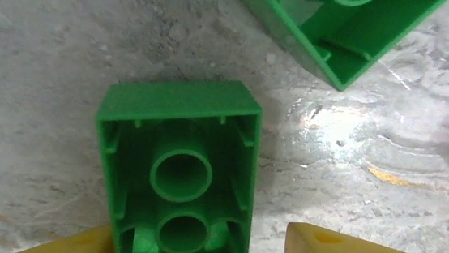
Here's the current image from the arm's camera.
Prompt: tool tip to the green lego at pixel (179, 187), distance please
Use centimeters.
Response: Something like 3.0 centimeters.

